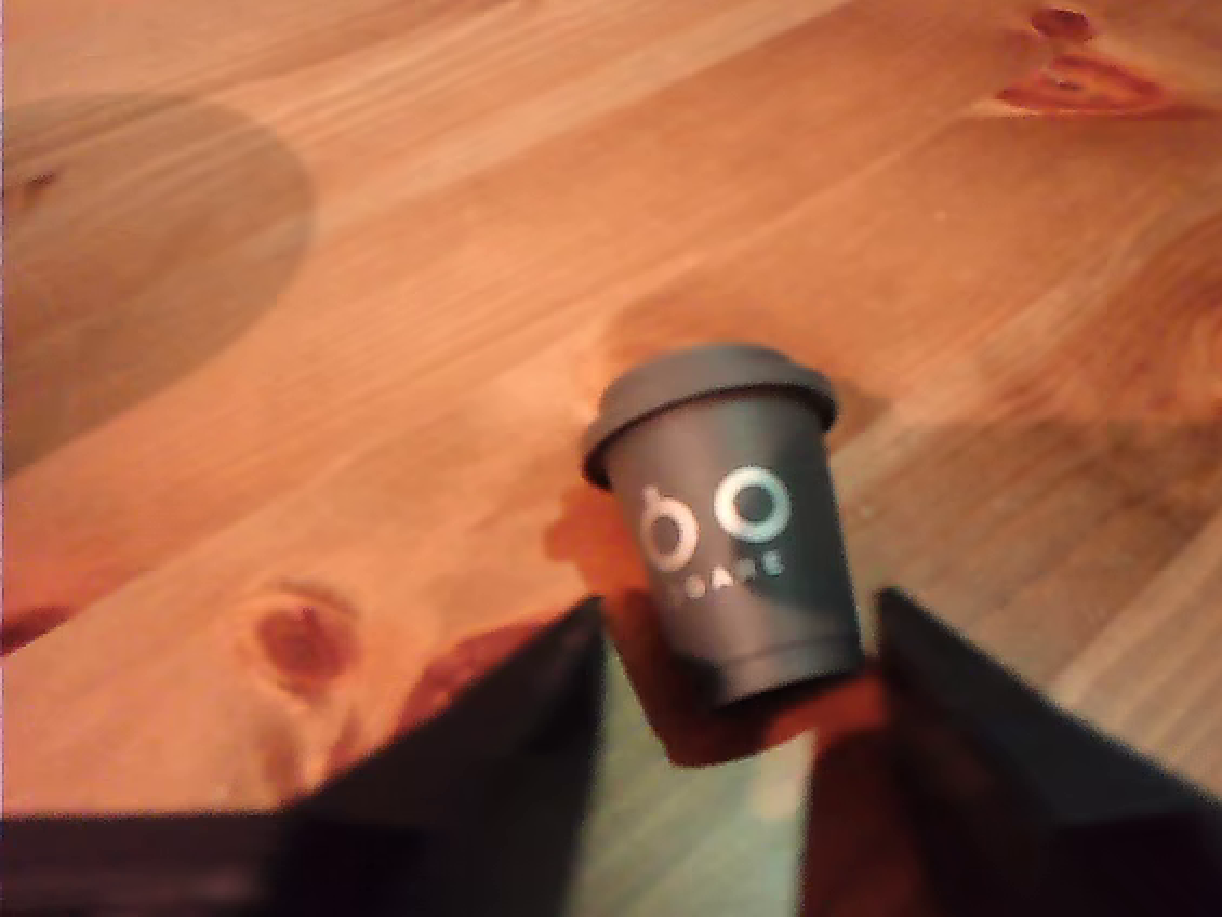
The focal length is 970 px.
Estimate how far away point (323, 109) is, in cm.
20.2
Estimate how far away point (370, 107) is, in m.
0.20
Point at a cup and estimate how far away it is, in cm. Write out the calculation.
Position in the image: (704, 440)
Opposite edges: (687, 349), (775, 685)
Size in pixels = √((775 − 687)² + (685 − 349)²) = 347 px
Real size ≈ 4.2 cm
Depth = focal length × real size ÷ size in pixels = 970 × 4.2 ÷ 347 = 11.7 cm
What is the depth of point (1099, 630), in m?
0.14
